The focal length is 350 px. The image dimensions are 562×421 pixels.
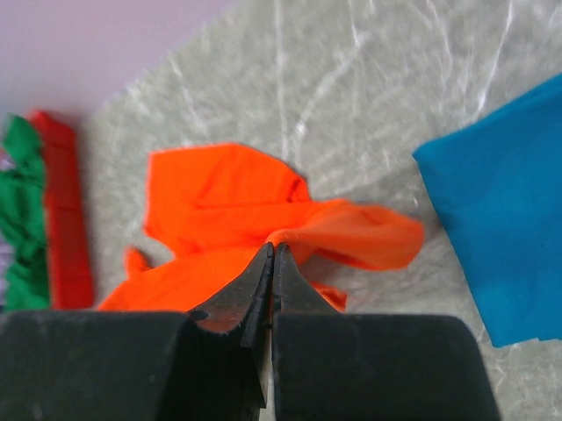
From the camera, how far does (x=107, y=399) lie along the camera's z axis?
29 millimetres

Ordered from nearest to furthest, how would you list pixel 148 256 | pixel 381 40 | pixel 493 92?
pixel 493 92
pixel 381 40
pixel 148 256

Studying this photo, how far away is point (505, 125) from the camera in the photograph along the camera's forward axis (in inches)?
13.21

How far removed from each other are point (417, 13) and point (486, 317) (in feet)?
1.17

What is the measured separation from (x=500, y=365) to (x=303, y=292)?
13.83 inches

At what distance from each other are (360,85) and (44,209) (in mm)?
624

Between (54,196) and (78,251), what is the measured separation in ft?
0.38

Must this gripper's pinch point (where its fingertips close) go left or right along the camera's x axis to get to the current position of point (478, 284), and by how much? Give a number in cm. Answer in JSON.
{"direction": "right", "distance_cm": 19.3}

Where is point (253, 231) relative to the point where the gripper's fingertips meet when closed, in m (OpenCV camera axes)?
(-0.044, 0.014, 0.348)

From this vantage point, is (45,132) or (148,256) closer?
(148,256)

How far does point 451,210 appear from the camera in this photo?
354mm

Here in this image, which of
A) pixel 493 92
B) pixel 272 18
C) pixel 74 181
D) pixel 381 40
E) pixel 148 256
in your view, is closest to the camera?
pixel 493 92

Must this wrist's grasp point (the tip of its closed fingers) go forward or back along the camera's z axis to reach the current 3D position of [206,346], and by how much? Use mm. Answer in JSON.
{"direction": "back", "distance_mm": 106}

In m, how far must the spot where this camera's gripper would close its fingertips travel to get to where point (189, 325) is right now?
0.11

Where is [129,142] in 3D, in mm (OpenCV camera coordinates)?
(-309, -129, 670)

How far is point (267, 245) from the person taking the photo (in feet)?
0.47

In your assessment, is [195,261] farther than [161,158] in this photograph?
No

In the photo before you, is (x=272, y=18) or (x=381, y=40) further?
(x=272, y=18)

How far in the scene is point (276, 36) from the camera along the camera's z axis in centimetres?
52.0

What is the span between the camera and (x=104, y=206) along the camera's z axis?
68.6 cm

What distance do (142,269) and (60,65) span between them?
39.7 cm

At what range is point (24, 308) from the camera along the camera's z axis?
2.221 ft

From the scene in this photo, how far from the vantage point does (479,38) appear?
0.38 meters

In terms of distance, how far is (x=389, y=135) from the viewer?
0.42 m

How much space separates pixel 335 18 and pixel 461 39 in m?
0.17

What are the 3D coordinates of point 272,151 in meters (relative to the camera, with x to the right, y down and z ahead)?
(-0.022, -0.083, 0.501)

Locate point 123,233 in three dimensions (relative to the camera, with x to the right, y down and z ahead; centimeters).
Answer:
(-31.0, 4.7, 64.9)
